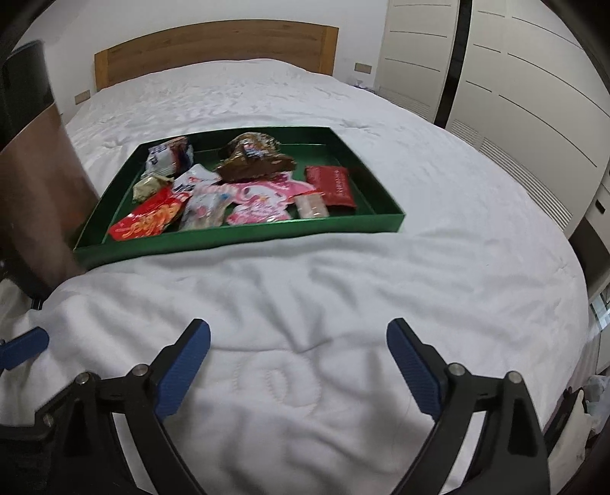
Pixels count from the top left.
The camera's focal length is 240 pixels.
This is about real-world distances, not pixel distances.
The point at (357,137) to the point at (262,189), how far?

~24.8 centimetres

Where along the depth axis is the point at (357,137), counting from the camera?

It's about 37.6 centimetres away.

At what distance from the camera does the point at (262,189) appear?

Roughly 23.4 centimetres from the viewpoint.

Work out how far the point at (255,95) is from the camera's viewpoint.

Looks like 61.9 centimetres.

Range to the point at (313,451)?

Maybe 8.8 centimetres.

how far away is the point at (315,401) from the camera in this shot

10.8 centimetres from the camera.

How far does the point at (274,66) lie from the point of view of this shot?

Roughly 110.4 centimetres from the viewpoint.

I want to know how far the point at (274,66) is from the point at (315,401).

Just about 160.5 centimetres.

